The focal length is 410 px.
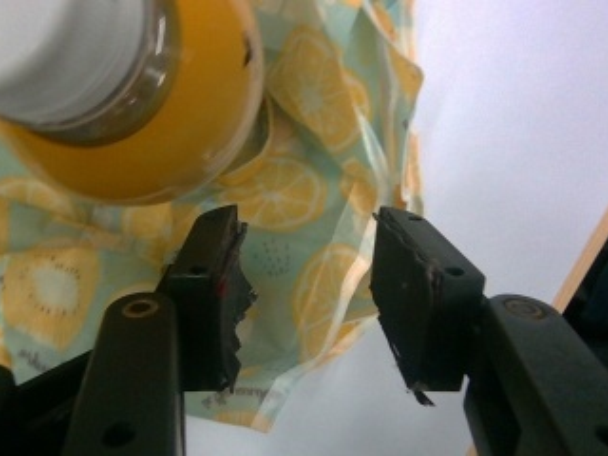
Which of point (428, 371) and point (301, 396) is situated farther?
point (301, 396)

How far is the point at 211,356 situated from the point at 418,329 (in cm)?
4.0

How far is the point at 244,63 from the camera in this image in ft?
0.265

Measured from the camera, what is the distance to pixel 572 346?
6.4 centimetres

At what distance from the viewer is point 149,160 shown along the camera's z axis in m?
0.076

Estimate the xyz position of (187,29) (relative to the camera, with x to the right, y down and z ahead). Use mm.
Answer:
(-20, -34, 69)

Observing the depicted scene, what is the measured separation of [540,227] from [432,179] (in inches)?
2.40

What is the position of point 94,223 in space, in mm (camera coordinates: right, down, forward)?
(-104, -2, 196)

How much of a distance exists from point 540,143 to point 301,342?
15.9 cm

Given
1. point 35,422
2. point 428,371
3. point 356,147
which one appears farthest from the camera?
point 356,147

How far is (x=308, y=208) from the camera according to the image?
0.176 m

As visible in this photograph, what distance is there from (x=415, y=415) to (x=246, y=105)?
20.9cm

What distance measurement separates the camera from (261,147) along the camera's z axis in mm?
180

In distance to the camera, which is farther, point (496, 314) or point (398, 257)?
point (398, 257)

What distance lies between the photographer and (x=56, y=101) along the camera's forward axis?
5.1 centimetres

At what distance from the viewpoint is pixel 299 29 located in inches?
5.57

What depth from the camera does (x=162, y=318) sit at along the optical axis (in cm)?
6.8

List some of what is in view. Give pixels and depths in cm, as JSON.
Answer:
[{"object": "cloth", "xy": [38, 285], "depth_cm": 14.8}, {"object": "jar", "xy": [143, 122], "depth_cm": 6.9}]
